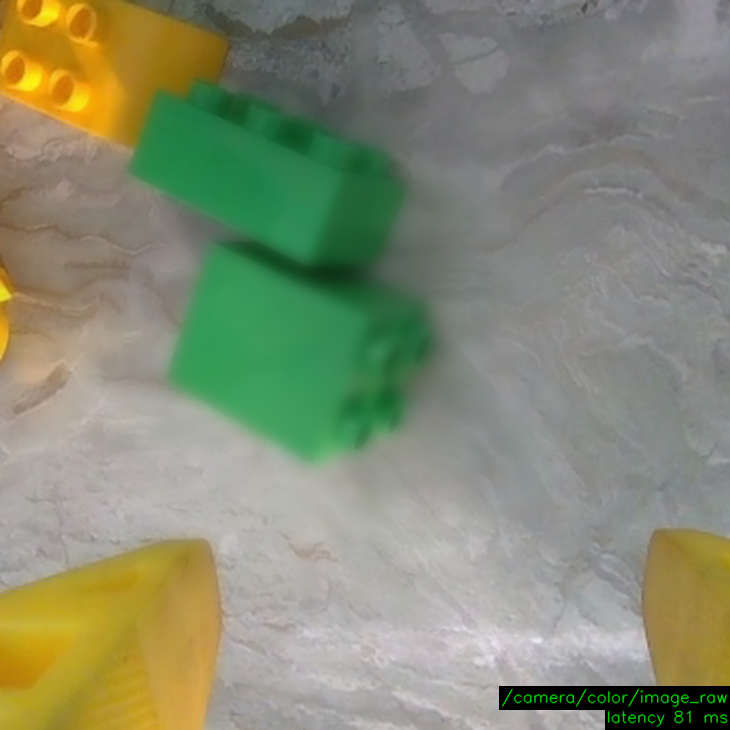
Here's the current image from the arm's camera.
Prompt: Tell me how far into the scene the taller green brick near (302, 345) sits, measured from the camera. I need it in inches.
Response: It's roughly 6.1 inches from the lens.

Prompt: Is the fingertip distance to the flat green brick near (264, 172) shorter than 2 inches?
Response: no

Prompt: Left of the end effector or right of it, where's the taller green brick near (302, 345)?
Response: Should be left.

